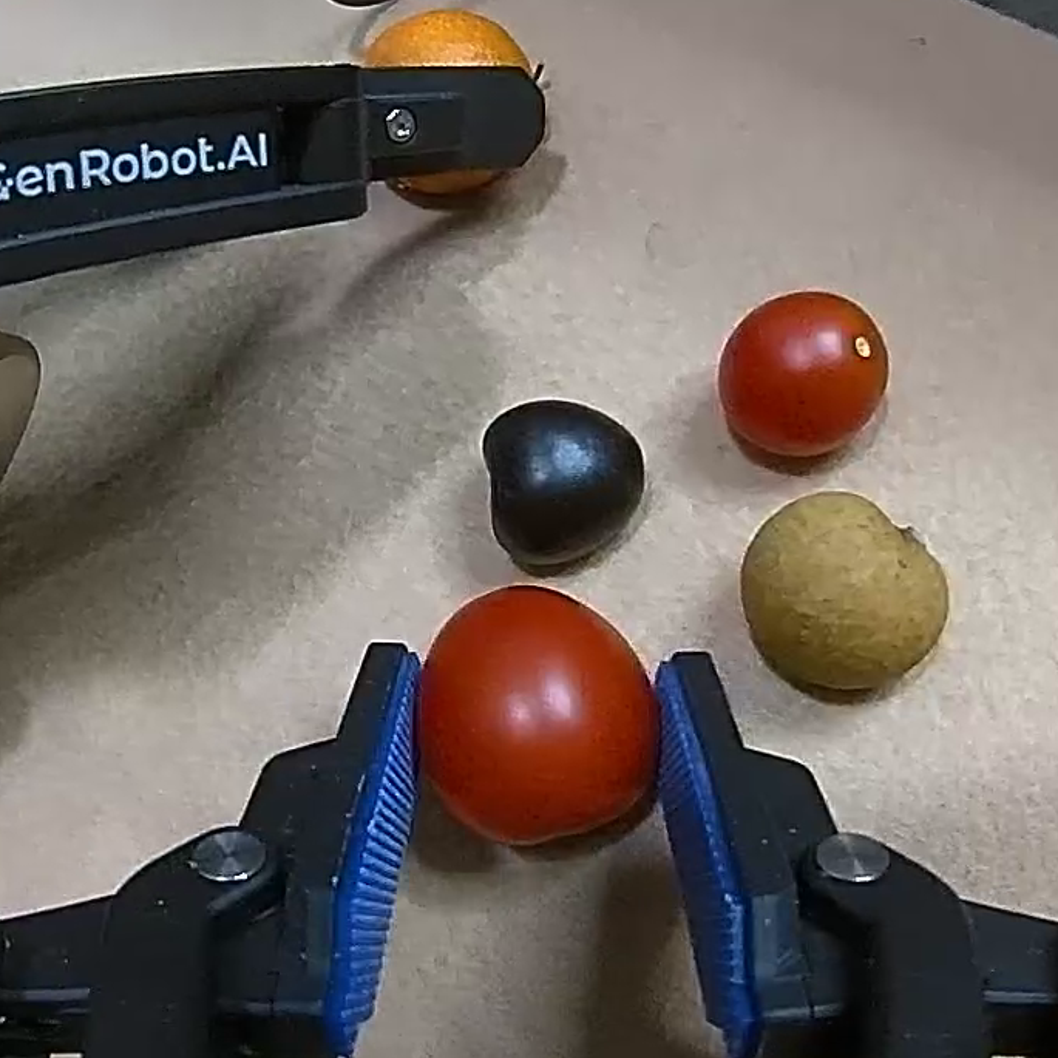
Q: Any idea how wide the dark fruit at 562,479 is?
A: roughly 2.2 cm
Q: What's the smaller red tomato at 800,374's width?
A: roughly 2.5 cm
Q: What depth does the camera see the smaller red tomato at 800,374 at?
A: roughly 12.8 cm
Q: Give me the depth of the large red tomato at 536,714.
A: roughly 10.6 cm
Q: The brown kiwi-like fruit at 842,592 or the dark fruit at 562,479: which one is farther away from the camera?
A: the dark fruit
